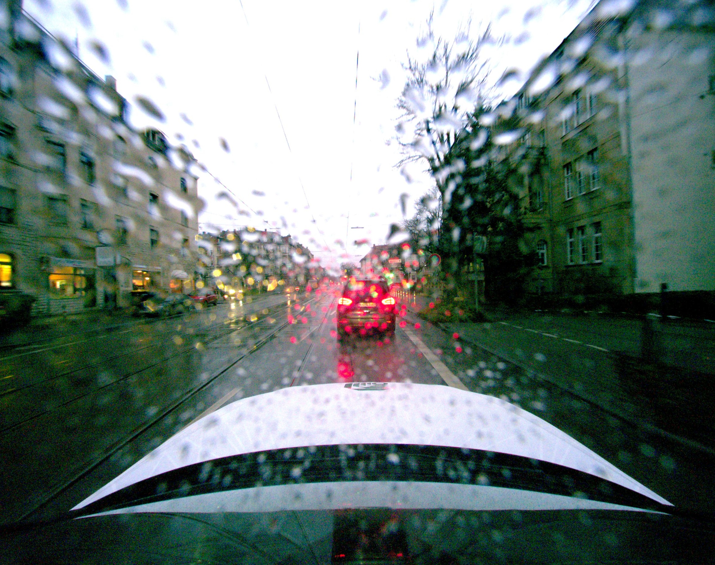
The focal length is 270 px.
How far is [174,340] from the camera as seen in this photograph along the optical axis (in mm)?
8060

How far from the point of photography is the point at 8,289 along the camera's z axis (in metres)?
14.6

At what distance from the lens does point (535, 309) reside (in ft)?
38.9

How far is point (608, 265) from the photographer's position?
14.2 meters

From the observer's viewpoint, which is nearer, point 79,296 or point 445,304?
point 445,304

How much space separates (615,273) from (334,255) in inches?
1369

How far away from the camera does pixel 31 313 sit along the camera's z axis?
1235 centimetres

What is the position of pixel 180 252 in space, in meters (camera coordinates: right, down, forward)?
(-20.36, -3.11, 29.94)

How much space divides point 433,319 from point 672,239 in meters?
13.6

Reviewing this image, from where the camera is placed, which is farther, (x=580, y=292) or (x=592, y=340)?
(x=580, y=292)

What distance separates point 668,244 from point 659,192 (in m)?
2.58

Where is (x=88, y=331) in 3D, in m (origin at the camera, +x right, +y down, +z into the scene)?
(-12.14, 2.20, 11.83)

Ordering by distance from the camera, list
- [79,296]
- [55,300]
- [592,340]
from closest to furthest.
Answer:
[592,340]
[55,300]
[79,296]

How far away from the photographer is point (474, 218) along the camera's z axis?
54.6ft

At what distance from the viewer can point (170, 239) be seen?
28.2 m

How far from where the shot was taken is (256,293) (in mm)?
50526

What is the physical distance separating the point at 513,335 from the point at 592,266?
11.8m

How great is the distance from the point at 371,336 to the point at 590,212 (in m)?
15.6

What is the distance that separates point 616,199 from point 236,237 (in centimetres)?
5269

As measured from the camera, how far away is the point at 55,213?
1644 cm

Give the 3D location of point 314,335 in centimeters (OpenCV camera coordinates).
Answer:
(-147, 163, 815)

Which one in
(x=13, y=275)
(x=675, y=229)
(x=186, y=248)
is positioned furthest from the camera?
(x=186, y=248)

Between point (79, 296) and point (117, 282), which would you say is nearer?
point (79, 296)
